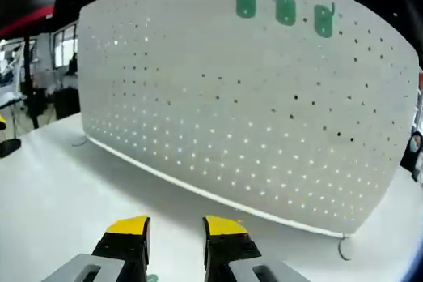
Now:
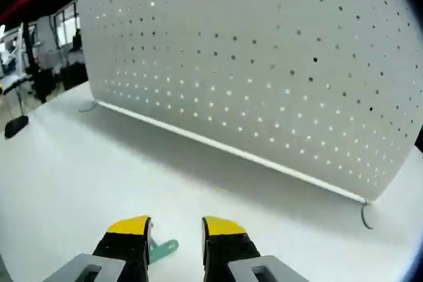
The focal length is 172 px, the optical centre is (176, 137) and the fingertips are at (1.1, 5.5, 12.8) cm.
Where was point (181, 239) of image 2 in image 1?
[159, 275]
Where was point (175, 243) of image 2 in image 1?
[154, 277]
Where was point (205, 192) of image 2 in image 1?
[182, 232]
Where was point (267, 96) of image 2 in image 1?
[246, 150]
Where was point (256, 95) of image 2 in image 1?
[235, 149]
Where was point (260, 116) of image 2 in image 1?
[238, 167]
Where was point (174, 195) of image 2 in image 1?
[155, 234]
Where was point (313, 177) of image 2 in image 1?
[290, 220]
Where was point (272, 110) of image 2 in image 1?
[250, 162]
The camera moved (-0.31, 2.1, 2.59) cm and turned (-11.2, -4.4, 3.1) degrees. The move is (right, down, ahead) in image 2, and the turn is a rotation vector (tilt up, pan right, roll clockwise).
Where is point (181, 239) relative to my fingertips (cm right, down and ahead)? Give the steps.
Same point in image 1: (159, 275)
Lens distortion: too large to triangulate
Estimated depth ≈ 16.5 cm
Right of the camera ≈ 0.6 cm
Down from the camera ≈ 11.2 cm
Offset = (right, down, depth) - fingertips = (0.6, 11.2, 16.5) - (1.1, 5.5, 12.8) = (-0.5, 5.7, 3.7) cm
Would closing now pinch that exact spot? no
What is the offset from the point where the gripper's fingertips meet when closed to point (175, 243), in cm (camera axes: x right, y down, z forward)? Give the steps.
Same point in image 1: (154, 277)
Lens distortion: too large to triangulate
Estimated depth ≈ 14.7 cm
Right of the camera ≈ -0.1 cm
Down from the camera ≈ 10.5 cm
Offset = (right, down, depth) - fingertips = (-0.1, 10.5, 14.7) - (1.1, 5.5, 12.8) = (-1.2, 5.0, 1.9) cm
Would closing now pinch that exact spot? no
